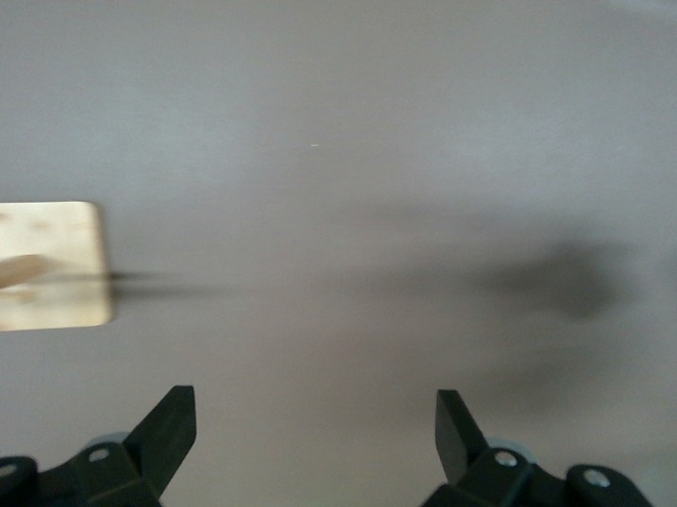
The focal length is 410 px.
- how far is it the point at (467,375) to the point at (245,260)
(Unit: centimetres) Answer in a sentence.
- The actual distance between the point at (467,375) and the point at (245,260) is close to 36.7 cm.
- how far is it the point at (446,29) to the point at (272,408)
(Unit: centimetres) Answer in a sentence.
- The actual distance between the point at (446,29) and the point at (272,408) is close to 56.2 cm.
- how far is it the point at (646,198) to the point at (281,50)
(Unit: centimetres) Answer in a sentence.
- The actual distance between the point at (646,198) and the point at (281,50) is close to 55.4 cm.
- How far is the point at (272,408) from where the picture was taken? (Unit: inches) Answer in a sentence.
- The distance from the camera to the point at (272,408) is 23.1 in.
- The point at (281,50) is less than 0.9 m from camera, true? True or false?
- true
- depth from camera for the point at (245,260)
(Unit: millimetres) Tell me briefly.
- The point at (245,260) sits 541 mm from the camera.
